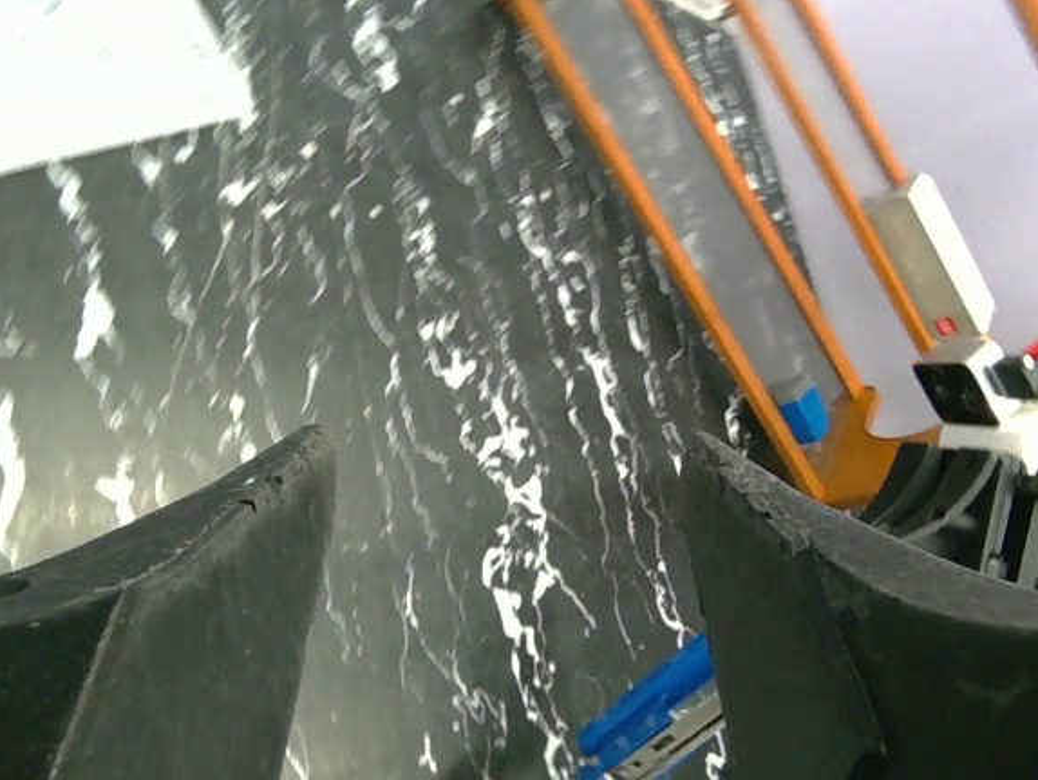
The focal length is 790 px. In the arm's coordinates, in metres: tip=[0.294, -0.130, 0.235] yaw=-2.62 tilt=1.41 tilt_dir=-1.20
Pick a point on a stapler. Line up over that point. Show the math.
Stapler: at (651, 732)
Where the gripper would land: (112, 593)
Error right in the picture ≈ 0.250 m
Error up in the picture ≈ -0.045 m
Picture right, in the arm's axes = (cos(yaw), sin(yaw)) = (cos(-2.62), sin(-2.62)) = (-0.867, -0.498)
Picture up, in the arm's axes = (-sin(yaw), cos(yaw)) = (0.498, -0.867)
Move = error right × picture right + error up × picture up = 0.250 × (-0.867, -0.498) + (-0.045) × (0.498, -0.867) = (-0.239, -0.085) m
New position = tip + move = (0.294, -0.130) + (-0.239, -0.085) = (0.055, -0.215) m
Length of the move = √((-0.239)² + (-0.085)²) = 0.254 m
Lined up before the move (within 0.02 m)? 0.254 ≥ 0.02, so no
